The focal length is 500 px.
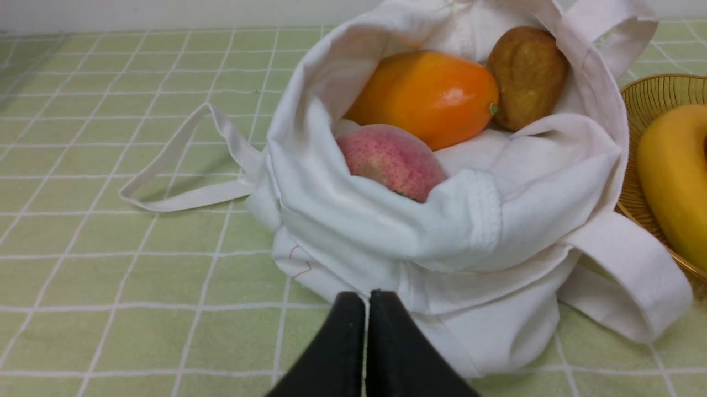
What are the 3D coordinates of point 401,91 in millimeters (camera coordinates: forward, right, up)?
(287, 27, 65)

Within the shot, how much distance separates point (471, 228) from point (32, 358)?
0.753 feet

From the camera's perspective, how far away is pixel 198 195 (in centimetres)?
33.4

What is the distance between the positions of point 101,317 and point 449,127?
217 mm

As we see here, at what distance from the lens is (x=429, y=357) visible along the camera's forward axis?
86 mm

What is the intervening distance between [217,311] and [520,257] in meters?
0.163

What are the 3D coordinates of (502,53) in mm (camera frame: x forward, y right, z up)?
(283, 83, 86)

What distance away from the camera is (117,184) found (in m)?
0.349

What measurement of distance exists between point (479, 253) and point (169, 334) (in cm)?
17.2

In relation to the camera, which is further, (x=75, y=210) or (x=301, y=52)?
(x=301, y=52)

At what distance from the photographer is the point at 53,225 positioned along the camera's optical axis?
0.322 metres

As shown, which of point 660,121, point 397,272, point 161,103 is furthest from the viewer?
point 161,103

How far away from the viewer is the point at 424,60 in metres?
0.289

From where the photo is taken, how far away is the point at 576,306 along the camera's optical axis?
265 mm

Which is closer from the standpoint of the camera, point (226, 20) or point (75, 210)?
point (75, 210)

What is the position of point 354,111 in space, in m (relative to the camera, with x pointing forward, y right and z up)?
(0.311, 0.000, 0.059)

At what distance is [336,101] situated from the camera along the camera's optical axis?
272 millimetres

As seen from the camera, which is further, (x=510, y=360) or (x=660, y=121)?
(x=660, y=121)

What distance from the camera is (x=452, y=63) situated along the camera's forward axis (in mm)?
283

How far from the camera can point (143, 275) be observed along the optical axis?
292 mm

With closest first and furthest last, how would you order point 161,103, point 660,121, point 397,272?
point 397,272, point 660,121, point 161,103

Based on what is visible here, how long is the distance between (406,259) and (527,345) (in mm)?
81

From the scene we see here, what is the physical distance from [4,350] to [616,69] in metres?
0.384
